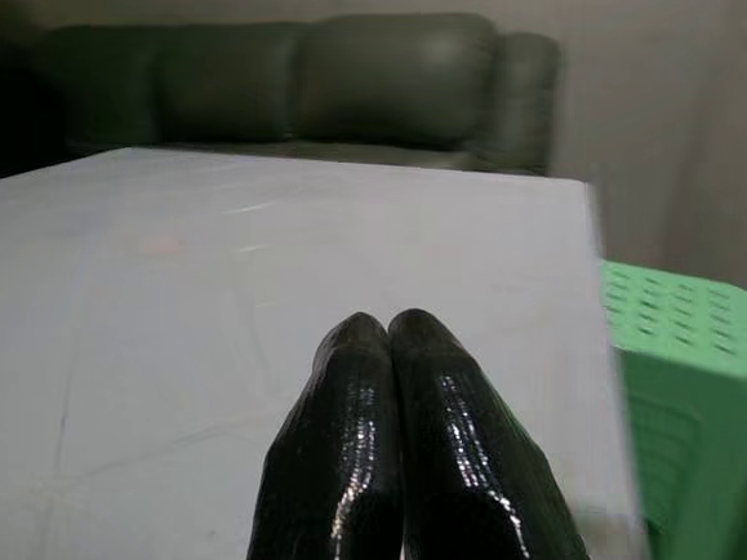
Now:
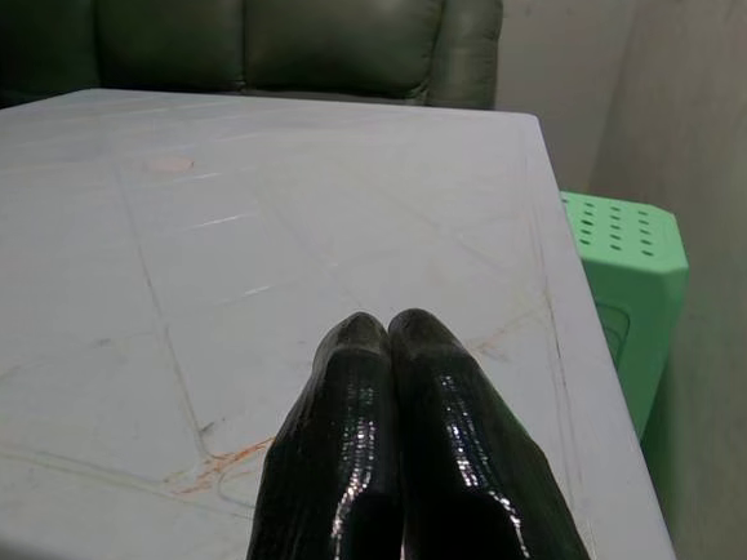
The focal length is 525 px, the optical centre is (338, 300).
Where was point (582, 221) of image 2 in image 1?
[643, 303]
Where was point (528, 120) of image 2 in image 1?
[576, 189]
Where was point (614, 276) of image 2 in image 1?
[680, 377]
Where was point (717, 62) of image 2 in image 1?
out of view
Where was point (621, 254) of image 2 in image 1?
[689, 349]
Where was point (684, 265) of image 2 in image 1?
out of view
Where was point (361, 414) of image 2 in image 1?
on the gripper
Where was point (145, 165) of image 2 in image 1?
[134, 247]
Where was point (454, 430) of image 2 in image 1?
on the gripper
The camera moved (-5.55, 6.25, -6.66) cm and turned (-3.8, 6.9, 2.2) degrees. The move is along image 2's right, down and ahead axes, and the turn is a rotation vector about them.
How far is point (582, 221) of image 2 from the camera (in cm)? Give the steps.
In image 1: (643, 303)
Lens distortion: small
Corrected for the turn = (643, 303) rotated by (3.8, -6.9, -2.2) degrees = (563, 259)
Disparity in y = 259 − 221 = 38 px
Pixels from centre = 259 − 300 = -41 px
Depth = (focal length × move down − pixels from centre × move ahead) / disparity = (525 × 6.25 − (-41) × (-6.66)) / 38 = (3281.25 − 273.06) / 38 = 3008.19 / 38 = 79.2 cm
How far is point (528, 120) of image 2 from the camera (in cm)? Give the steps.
In image 1: (576, 189)
Lens distortion: small
Corrected for the turn = (576, 189) rotated by (3.8, -6.9, -2.2) degrees = (502, 150)
Disparity in y = 150 − 120 = 30 px
Pixels from centre = 150 − 300 = -150 px
Depth = (focal length × move down − pixels from centre × move ahead) / disparity = (525 × 6.25 − (-150) × (-6.66)) / 30 = (3281.25 − 999) / 30 = 2282.25 / 30 = 76.1 cm
